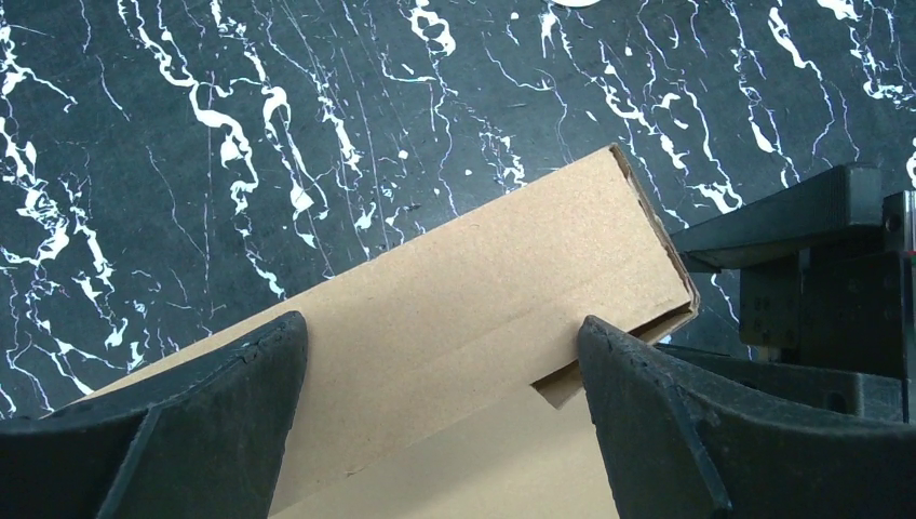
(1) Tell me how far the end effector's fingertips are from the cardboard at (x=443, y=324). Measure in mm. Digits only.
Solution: 2
